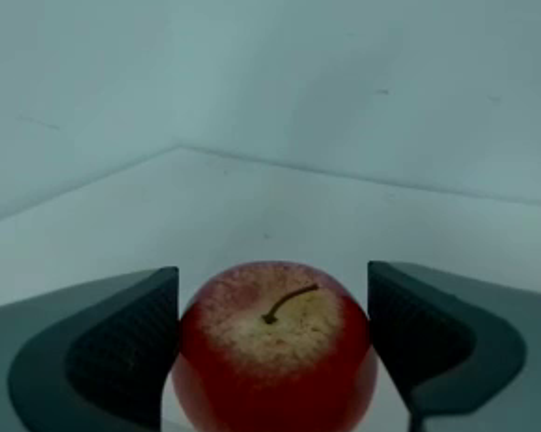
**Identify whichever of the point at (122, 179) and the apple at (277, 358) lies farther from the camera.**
The point at (122, 179).

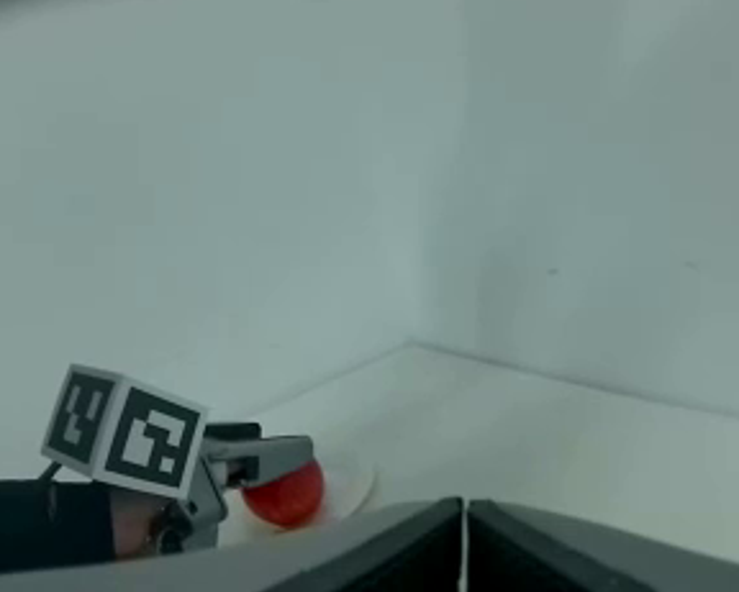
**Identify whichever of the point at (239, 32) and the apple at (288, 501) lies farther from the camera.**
The point at (239, 32).

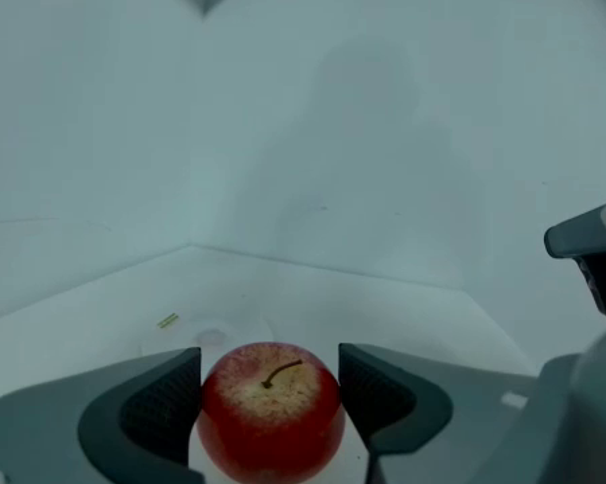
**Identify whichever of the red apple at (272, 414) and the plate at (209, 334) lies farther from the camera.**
The plate.

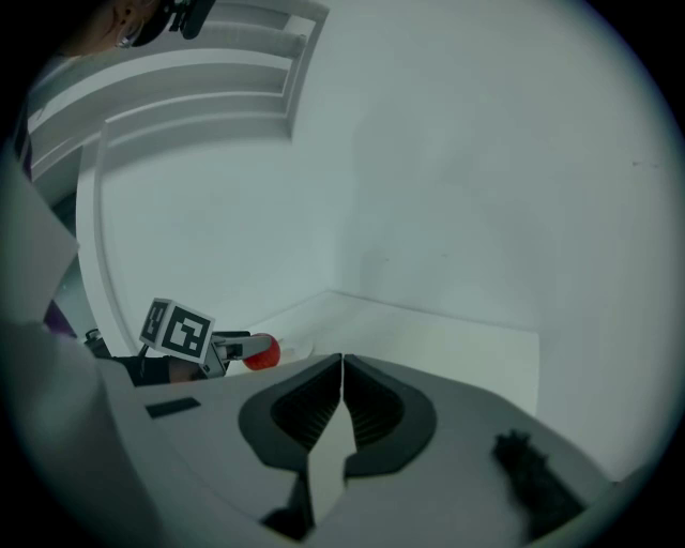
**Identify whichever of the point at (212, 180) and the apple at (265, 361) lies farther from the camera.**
The point at (212, 180).

